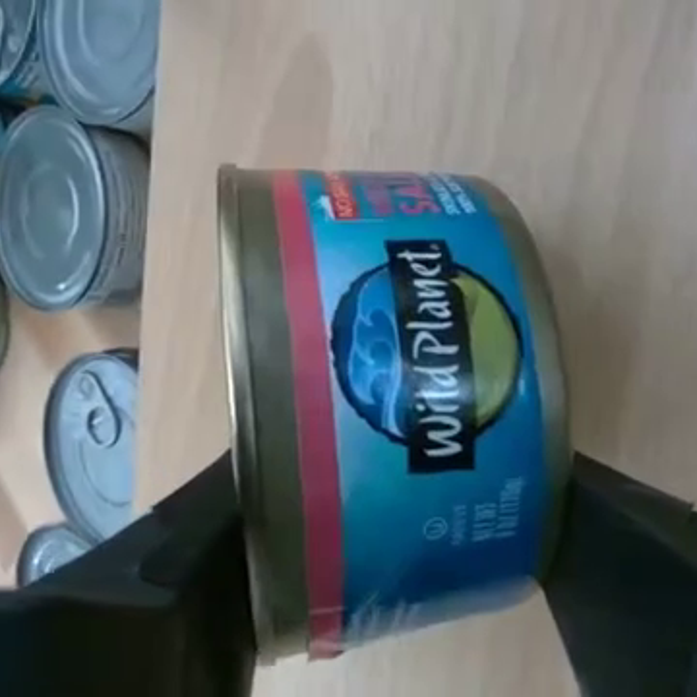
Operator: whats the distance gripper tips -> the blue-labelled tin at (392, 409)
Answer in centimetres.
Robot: 3.2
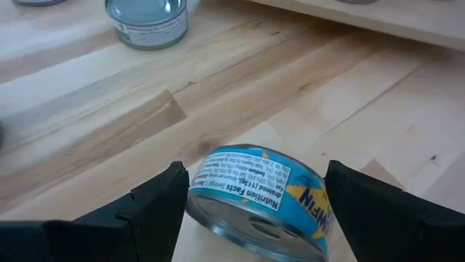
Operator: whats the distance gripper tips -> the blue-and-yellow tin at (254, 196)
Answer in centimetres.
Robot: 1.2
